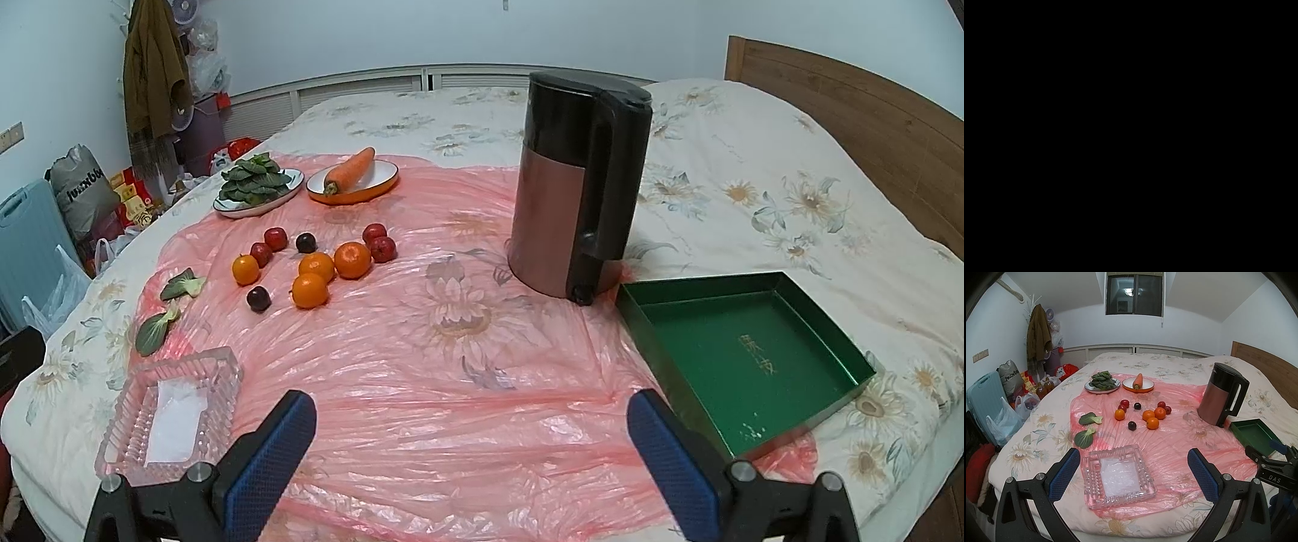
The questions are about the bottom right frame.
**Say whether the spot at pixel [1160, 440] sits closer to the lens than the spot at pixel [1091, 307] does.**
yes

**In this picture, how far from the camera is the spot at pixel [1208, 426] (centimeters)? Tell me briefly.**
About 42.5 cm from the camera.

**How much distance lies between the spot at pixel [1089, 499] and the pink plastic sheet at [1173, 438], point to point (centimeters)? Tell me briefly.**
roughly 28.6 cm

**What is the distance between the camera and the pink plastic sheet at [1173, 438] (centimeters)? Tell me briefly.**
37.0 cm, roughly.

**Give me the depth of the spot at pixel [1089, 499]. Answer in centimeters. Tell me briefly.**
Looks like 20.3 cm.

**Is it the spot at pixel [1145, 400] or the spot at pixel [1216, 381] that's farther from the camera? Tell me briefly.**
Farther: the spot at pixel [1145, 400]

